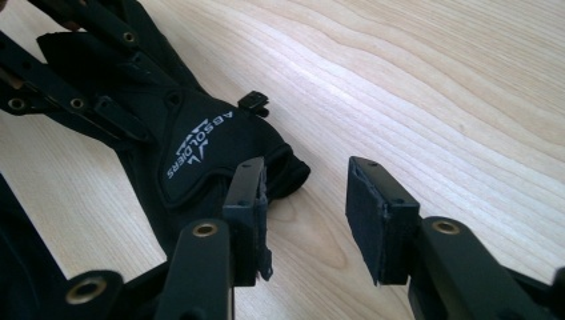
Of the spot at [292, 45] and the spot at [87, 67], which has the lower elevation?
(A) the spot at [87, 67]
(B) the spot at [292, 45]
(B) the spot at [292, 45]
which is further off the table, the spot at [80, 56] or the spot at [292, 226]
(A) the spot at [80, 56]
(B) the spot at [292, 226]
(A) the spot at [80, 56]
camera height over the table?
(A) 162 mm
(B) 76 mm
(A) 162 mm
